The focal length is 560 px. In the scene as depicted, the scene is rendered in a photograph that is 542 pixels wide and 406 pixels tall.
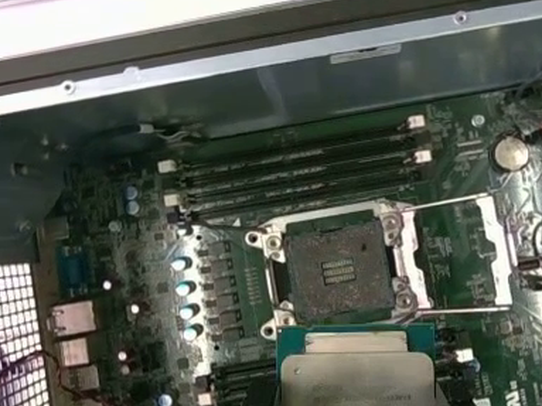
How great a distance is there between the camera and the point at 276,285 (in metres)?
0.335

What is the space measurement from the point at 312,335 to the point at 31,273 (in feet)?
0.663

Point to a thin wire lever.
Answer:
(440,204)

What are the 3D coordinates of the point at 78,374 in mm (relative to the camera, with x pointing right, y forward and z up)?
(-108, 331, -97)

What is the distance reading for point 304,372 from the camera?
0.521 feet

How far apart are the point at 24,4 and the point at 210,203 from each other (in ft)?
0.608

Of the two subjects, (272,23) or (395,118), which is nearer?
(272,23)

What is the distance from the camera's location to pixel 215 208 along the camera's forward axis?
341 millimetres

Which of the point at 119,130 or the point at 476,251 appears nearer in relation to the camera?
the point at 119,130

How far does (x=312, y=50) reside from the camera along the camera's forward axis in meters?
0.192

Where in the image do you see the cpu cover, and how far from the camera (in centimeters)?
[457,253], 32.6 centimeters

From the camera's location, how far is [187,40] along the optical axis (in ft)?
0.642

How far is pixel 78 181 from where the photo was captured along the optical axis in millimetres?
354

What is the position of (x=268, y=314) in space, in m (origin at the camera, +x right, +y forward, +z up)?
(-0.001, 0.336, -0.066)

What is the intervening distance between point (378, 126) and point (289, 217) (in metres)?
0.076

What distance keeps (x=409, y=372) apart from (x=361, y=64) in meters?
0.137

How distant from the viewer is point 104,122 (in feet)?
0.927

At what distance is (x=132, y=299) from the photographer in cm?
34.5
